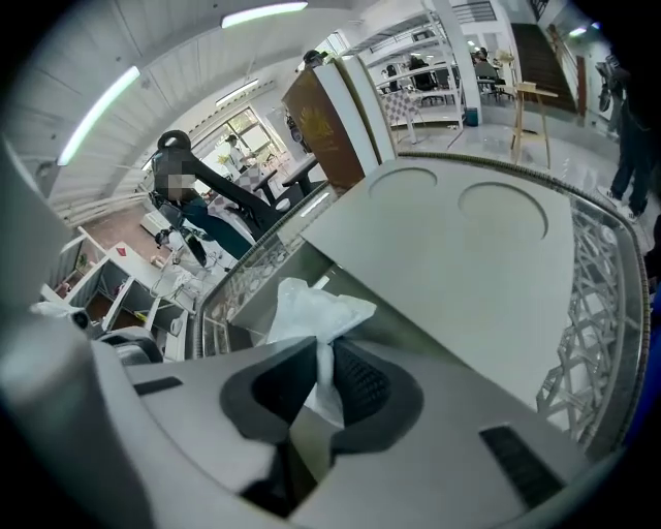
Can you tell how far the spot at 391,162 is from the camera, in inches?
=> Around 7.8 inches.
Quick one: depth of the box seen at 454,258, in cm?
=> Around 8.8 centimeters.
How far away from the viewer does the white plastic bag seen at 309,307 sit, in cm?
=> Around 11.5 centimeters.
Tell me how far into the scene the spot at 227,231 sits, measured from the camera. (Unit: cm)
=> Around 140.9 centimeters.
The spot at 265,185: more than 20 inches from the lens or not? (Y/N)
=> Y.
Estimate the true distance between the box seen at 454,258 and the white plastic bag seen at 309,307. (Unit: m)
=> Around 0.109 meters.
